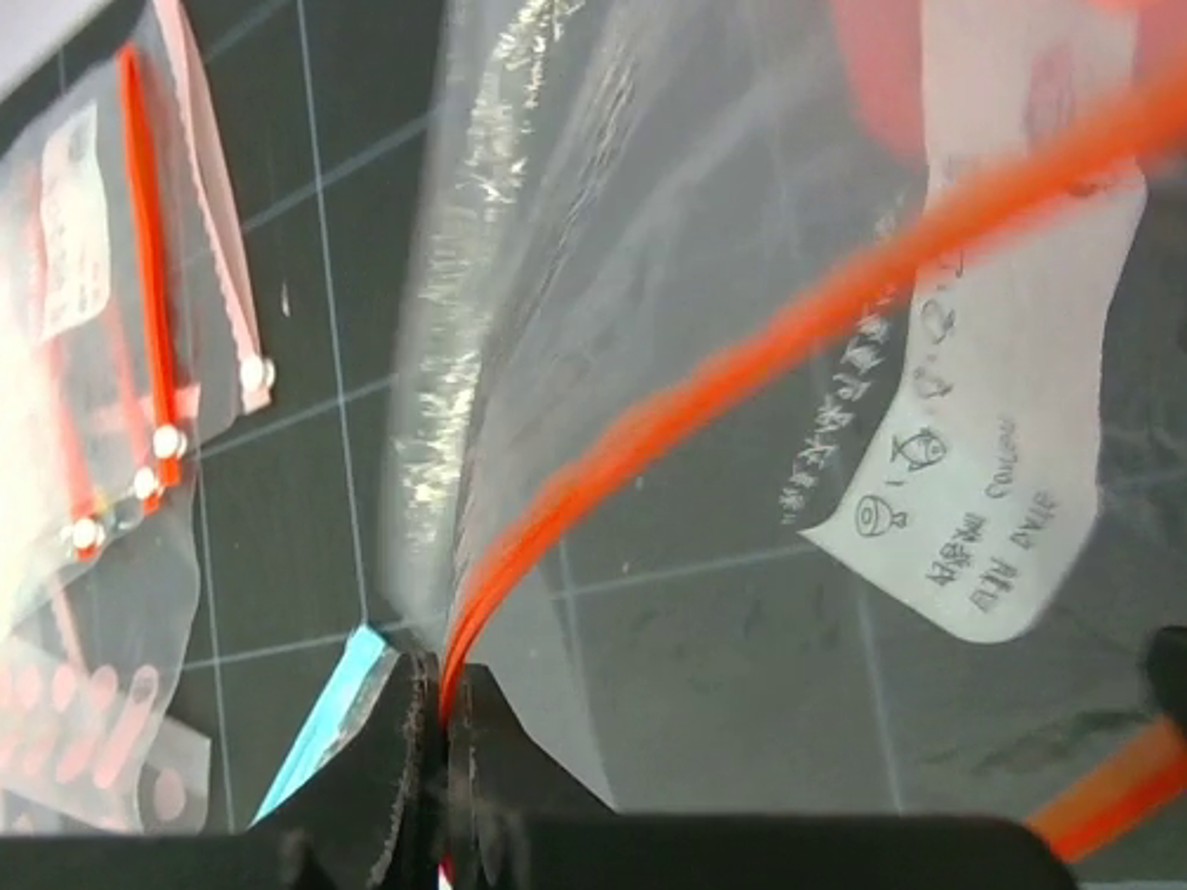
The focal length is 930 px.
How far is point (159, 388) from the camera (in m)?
0.489
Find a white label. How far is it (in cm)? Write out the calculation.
Pixel: (74, 206)
Opposite edges: (75, 114), (75, 326)
Size in pixels = 326 − 114 = 212 px
Physical size ≈ 13.1 cm
Depth = focal length × physical size ÷ size in pixels = 930 × 13.1 ÷ 212 = 57.5 cm
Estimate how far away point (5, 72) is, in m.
0.619
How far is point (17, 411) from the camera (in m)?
0.569
